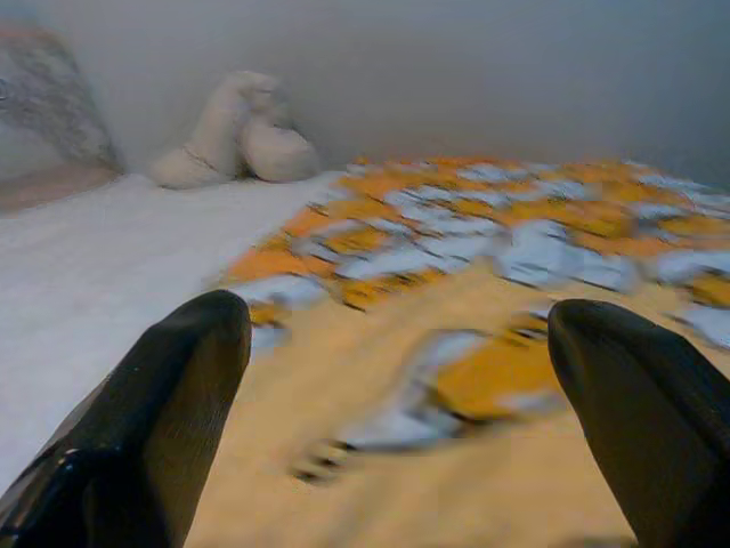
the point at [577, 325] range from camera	9.1 centimetres
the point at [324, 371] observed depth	38.0 centimetres
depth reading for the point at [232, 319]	9.3 centimetres
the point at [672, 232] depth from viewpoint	65.3 centimetres
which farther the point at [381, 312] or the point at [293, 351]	the point at [381, 312]
